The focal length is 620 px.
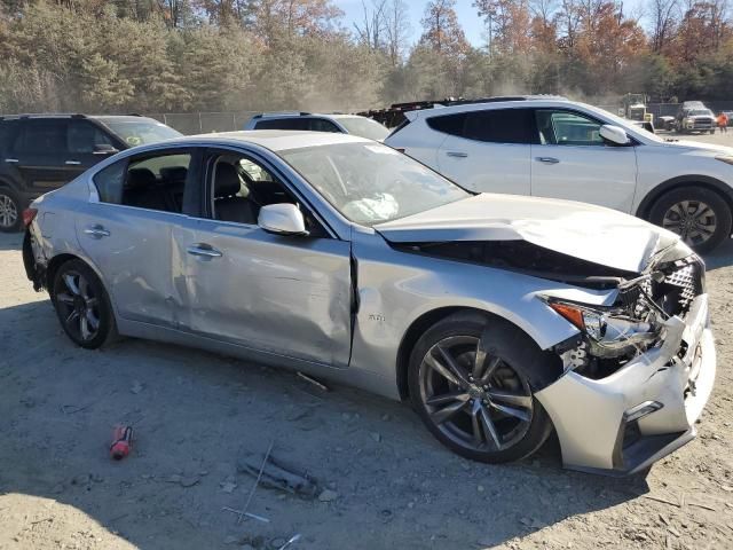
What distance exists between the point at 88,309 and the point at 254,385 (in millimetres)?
1594

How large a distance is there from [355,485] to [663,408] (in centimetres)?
149

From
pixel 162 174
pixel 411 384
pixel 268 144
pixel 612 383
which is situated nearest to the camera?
pixel 612 383

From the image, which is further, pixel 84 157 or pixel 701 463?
pixel 84 157

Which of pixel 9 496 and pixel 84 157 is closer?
pixel 9 496

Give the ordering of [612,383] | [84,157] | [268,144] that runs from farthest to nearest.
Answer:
[84,157], [268,144], [612,383]

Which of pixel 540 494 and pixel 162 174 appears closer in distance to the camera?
pixel 540 494

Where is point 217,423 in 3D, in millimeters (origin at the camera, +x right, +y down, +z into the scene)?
(-897, 891, 3732)

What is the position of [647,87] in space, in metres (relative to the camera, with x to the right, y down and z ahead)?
(29.26, -19.49, 64.69)

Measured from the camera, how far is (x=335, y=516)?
2842mm

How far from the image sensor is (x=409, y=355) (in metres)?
3.34

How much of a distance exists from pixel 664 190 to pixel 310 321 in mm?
5021

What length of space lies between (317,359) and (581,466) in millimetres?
1532

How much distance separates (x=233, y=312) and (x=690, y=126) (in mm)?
43463

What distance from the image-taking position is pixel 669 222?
22.8 feet

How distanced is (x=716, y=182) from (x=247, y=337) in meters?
5.48

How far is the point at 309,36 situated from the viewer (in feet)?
183

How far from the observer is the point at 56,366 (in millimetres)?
4664

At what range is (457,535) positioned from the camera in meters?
2.67

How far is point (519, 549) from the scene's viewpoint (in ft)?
8.44

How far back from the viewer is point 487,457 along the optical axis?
3100mm

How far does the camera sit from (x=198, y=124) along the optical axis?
3250cm

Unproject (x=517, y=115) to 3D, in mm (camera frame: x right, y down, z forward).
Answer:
(1833, -1945, 7566)
